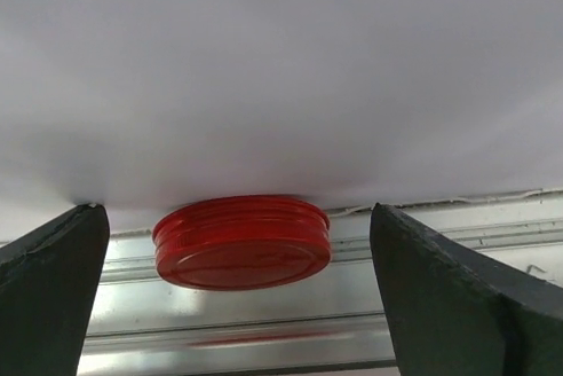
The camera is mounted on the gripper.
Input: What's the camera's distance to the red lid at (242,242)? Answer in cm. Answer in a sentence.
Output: The range from the camera to the red lid at (242,242) is 14.3 centimeters.
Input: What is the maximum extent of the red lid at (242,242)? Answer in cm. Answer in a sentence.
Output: The longest visible dimension of the red lid at (242,242) is 5.3 centimeters.
